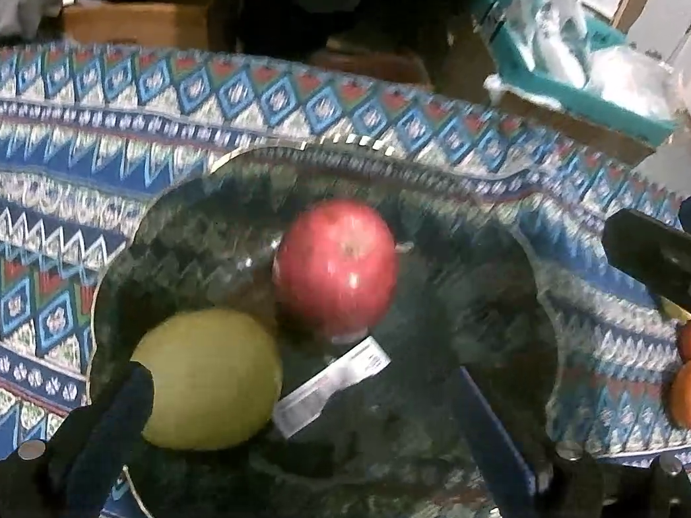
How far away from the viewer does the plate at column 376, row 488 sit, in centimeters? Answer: The plate at column 376, row 488 sits 19.4 cm from the camera.
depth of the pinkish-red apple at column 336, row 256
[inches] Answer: The range from the camera to the pinkish-red apple at column 336, row 256 is 7.6 in.
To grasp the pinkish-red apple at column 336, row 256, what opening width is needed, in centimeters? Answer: Side to side, the width of the pinkish-red apple at column 336, row 256 is about 6.4 cm.
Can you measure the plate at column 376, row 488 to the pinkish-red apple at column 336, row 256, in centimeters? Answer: The straight-line distance between the plate at column 376, row 488 and the pinkish-red apple at column 336, row 256 is 13.1 cm.
